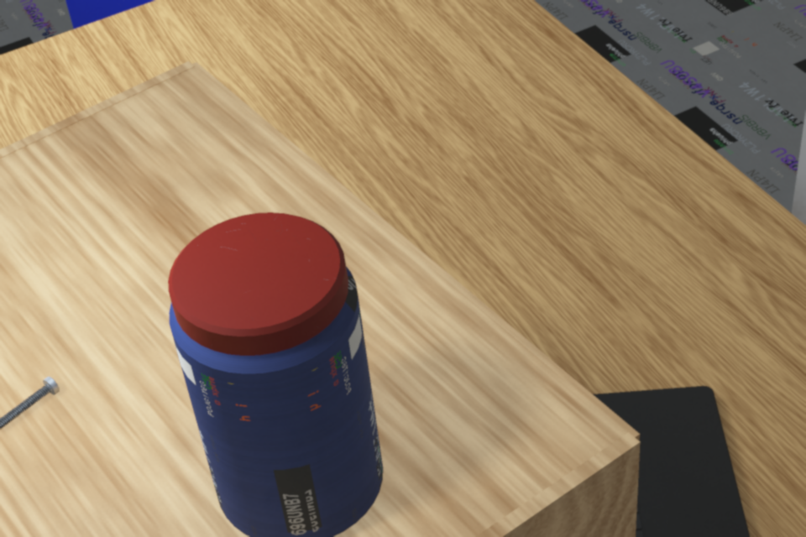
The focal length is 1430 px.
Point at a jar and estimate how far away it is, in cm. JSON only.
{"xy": [278, 374], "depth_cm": 56.3}
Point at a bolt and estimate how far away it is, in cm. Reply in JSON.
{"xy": [30, 401], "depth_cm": 71.7}
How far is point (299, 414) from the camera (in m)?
0.582
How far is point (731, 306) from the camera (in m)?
1.554
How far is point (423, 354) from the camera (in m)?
0.726
